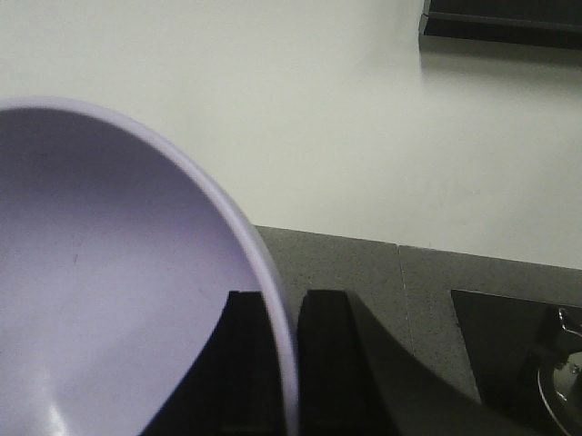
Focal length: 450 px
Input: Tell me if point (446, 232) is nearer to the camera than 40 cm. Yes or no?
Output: no
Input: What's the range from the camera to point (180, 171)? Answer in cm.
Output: 12.3 cm
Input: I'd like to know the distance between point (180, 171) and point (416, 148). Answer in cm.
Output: 54.3 cm
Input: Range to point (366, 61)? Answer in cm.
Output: 58.3 cm
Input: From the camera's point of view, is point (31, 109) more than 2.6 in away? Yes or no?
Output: yes
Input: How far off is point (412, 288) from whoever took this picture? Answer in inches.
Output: 23.3 in
